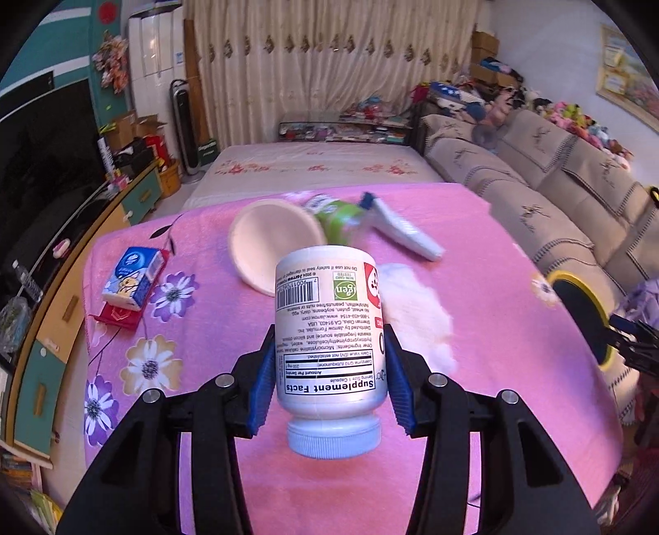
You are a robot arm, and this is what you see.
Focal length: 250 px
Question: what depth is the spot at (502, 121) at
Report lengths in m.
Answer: 1.503 meters.

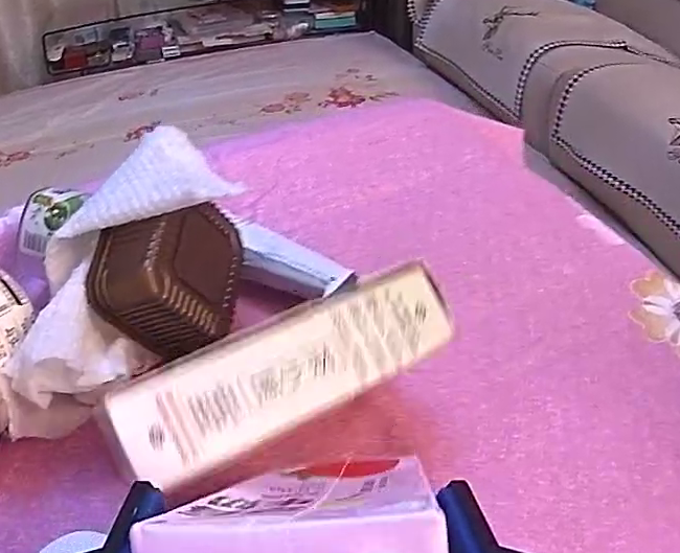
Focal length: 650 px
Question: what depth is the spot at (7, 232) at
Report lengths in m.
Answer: 0.314 meters.

